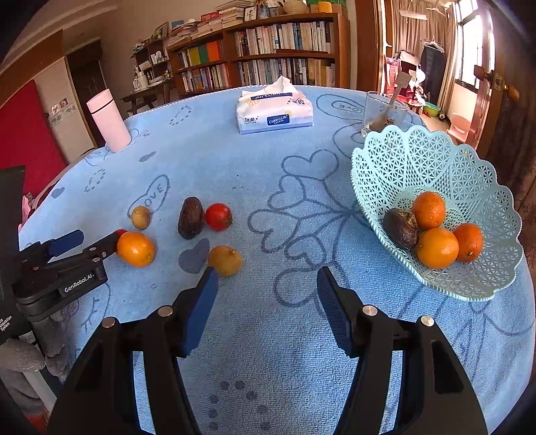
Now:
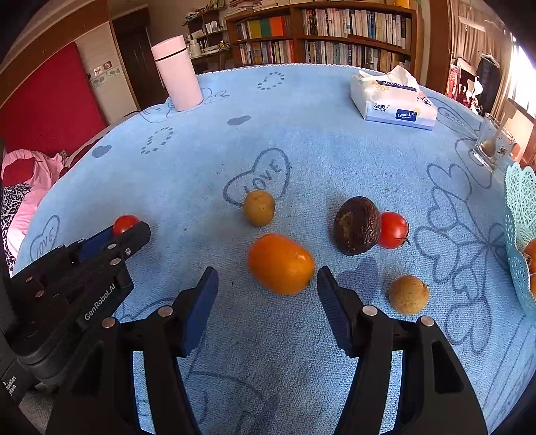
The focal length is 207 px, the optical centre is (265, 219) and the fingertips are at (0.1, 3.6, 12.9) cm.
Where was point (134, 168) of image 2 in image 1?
[79, 204]
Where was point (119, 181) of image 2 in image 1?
[70, 214]
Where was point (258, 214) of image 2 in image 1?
[136, 222]
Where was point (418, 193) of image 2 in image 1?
[264, 183]
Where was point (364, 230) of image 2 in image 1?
[187, 220]
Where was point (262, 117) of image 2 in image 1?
[163, 151]
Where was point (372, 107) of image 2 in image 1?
[244, 122]
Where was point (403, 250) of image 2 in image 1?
[233, 230]
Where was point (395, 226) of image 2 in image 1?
[214, 213]
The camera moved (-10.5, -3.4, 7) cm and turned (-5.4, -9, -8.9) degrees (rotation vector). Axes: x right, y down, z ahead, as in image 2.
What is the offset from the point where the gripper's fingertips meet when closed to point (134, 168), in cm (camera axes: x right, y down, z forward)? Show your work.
In image 1: (79, 204)
Lens distortion: too large to triangulate
Depth by eye ≈ 22.9 cm
Right of the camera ≈ -17.5 cm
Down from the camera ≈ -6.8 cm
From the fingertips = (right, down, depth) − fingertips = (-17.5, -6.8, 22.9) − (0.1, 3.6, 12.9) = (-17.6, -10.4, 10.0) cm
Would the fingertips close on that exact spot? no
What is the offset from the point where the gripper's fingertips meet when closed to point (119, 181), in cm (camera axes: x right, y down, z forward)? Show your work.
In image 1: (70, 214)
Lens distortion: too large to triangulate
Depth by eye ≈ 21.7 cm
Right of the camera ≈ -19.0 cm
Down from the camera ≈ -5.0 cm
From the fingertips = (right, down, depth) − fingertips = (-19.0, -5.0, 21.7) − (0.1, 3.6, 12.9) = (-19.1, -8.6, 8.8) cm
Would the fingertips close on that exact spot? no
